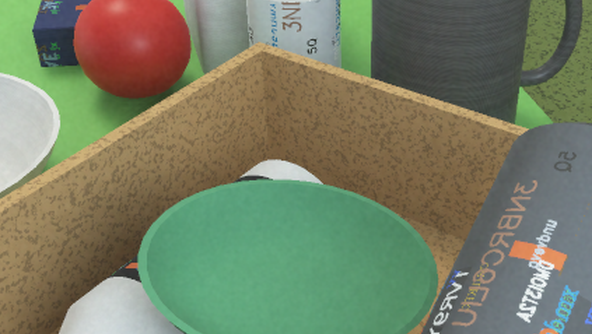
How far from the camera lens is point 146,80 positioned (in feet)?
1.821

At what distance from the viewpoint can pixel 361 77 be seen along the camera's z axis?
446 millimetres

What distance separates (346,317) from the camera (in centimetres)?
33.2

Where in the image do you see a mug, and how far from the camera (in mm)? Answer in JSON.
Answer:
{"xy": [462, 14], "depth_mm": 462}

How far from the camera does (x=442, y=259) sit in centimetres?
43.8

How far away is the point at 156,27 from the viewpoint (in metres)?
0.548

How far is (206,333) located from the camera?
312mm
